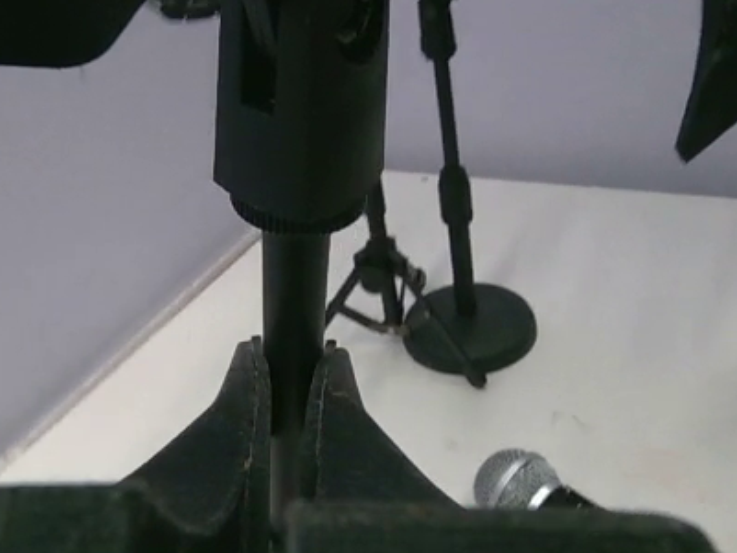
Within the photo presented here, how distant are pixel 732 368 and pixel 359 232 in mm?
386

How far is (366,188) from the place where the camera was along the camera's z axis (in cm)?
10.9

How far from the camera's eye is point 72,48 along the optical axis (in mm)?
61

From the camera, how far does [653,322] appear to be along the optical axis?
1.921ft

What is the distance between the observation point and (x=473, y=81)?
0.827 m

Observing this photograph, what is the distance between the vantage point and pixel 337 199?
10.4cm

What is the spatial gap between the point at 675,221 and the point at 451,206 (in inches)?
11.35

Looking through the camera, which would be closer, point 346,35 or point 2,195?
point 346,35

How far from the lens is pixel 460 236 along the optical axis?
21.73 inches

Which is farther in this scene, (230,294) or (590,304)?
(230,294)

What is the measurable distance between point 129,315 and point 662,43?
0.583m

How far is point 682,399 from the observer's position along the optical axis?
20.19 inches

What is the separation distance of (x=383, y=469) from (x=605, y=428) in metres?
0.452

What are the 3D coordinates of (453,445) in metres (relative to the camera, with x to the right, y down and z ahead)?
(0.059, 0.119, 0.508)

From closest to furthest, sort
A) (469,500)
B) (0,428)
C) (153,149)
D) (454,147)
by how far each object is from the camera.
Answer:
1. (469,500)
2. (454,147)
3. (0,428)
4. (153,149)

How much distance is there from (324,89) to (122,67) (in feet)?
1.978

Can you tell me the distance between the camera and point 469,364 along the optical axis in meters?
0.551

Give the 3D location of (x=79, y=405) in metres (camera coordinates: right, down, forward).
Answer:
(-0.249, 0.111, 0.608)

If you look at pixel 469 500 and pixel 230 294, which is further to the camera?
pixel 230 294

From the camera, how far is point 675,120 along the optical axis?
0.749 meters

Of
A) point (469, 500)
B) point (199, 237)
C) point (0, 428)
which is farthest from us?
point (199, 237)

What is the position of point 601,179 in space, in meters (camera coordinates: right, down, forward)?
(0.261, -0.109, 0.819)

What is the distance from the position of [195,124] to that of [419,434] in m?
0.404
